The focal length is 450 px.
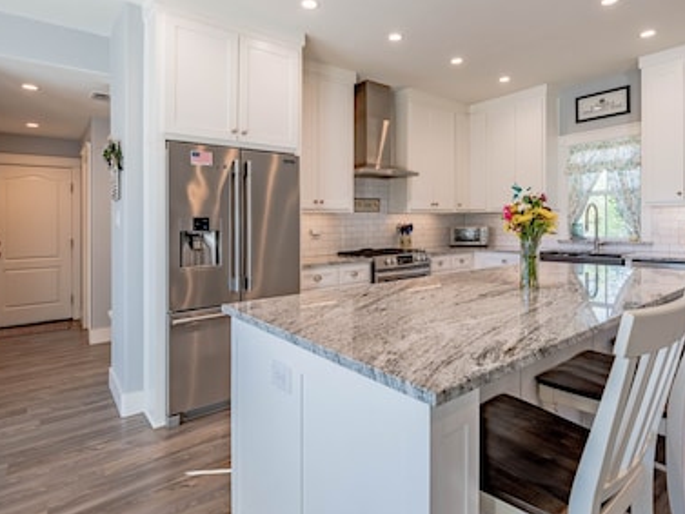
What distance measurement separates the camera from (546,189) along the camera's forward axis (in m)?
4.50

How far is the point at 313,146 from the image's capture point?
4015 mm

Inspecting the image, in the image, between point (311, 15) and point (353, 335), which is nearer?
point (353, 335)

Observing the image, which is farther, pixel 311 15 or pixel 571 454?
pixel 311 15

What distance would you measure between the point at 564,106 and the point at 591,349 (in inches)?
133

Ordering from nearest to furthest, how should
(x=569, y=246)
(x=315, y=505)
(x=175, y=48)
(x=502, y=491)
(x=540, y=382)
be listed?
(x=502, y=491)
(x=315, y=505)
(x=540, y=382)
(x=175, y=48)
(x=569, y=246)

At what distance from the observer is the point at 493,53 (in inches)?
141

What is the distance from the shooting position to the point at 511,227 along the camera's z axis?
2009mm

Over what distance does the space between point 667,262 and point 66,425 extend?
14.4ft

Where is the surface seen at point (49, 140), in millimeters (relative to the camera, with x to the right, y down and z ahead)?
(-3589, -1465, 5876)

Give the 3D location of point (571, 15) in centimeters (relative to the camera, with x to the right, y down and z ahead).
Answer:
(159, -167, 286)

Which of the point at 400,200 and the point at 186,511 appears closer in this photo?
the point at 186,511

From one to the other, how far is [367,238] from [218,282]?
2.18 meters

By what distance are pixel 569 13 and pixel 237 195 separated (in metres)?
2.58

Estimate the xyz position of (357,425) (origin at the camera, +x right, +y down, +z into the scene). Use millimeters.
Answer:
(44, 406, 1095)

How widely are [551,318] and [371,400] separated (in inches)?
26.7

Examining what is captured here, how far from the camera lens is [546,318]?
135 cm

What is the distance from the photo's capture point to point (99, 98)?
13.4ft

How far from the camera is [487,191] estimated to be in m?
4.99

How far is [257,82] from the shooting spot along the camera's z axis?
10.3 ft

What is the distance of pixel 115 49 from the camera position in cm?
324

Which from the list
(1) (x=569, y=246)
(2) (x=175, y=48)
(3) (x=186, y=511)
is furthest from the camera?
(1) (x=569, y=246)

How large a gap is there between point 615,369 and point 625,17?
3143 millimetres
